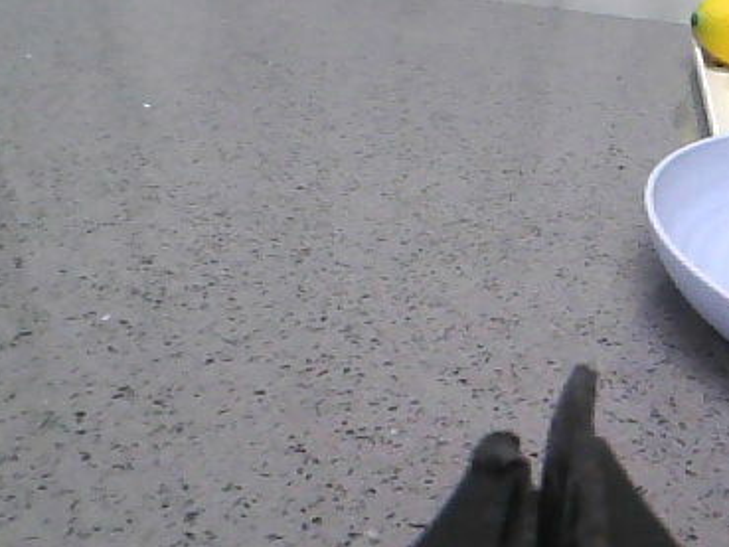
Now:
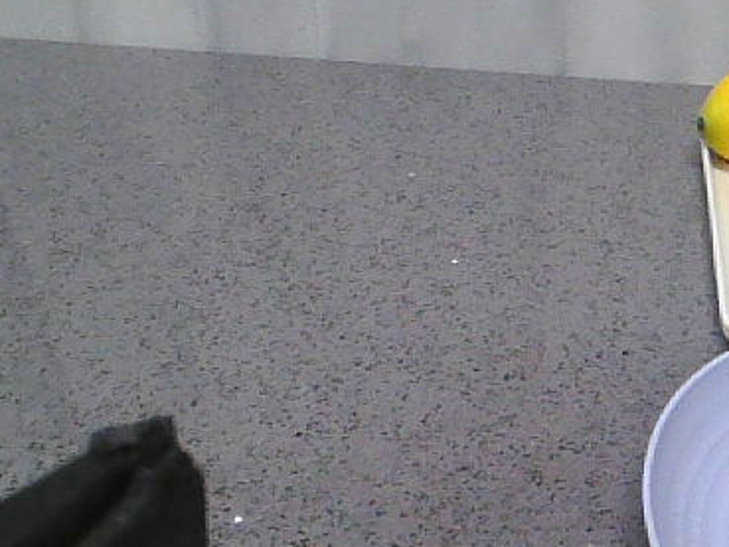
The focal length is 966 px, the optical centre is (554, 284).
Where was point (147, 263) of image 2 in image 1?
[148, 79]
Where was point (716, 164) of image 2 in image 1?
[708, 64]
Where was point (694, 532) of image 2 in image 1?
[691, 259]
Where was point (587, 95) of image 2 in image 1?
[581, 21]
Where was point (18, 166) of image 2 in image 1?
[22, 14]
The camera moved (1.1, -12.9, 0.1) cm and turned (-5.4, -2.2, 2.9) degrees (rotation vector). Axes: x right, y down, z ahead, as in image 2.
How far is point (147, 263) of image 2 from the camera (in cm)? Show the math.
Match in image 1: (148, 79)
Lens distortion: small
Corrected for the turn = (148, 79) rotated by (5.4, 2.2, -2.9) degrees = (170, 6)
Shift in y = 6 - 263 = -257 px
Pixels from centre = 6 - 284 = -278 px
Depth = (focal length * move down - pixels from centre * move ahead) / shift = (966 * (-12.9) - (-278) * 0.1) / (-257) = (-12461.4 - (-27.8)) / (-257) = -12433.6 / (-257) = 48.4 cm
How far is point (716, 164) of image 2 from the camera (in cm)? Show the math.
Match in image 1: (708, 64)
Lens distortion: small
Corrected for the turn = (708, 64) rotated by (5.4, 2.2, -2.9) degrees = (737, -45)
Shift in y = -45 - 164 = -209 px
Pixels from centre = -45 - 284 = -329 px
Depth = (focal length * move down - pixels from centre * move ahead) / shift = (966 * (-12.9) - (-329) * 0.1) / (-209) = (-12461.4 - (-32.9)) / (-209) = -12428.5 / (-209) = 59.5 cm
